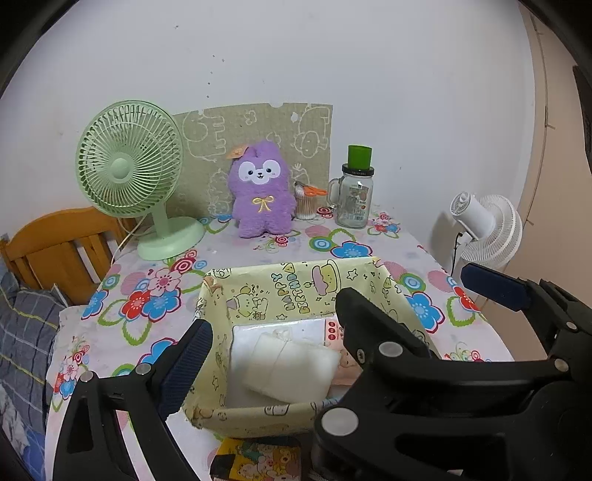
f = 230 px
**If the purple plush toy shifted slightly left in the frame, would the horizontal distance between the purple plush toy and the green fan shrink?**
yes

**From the camera's view, the space between the purple plush toy and the green fan lies on which side of the purple plush toy, left or right?**
left

**Suppose a depth-based mist overlay is applied to the picture. Which of the purple plush toy or the green fan would be hidden more by the mist?**
the purple plush toy

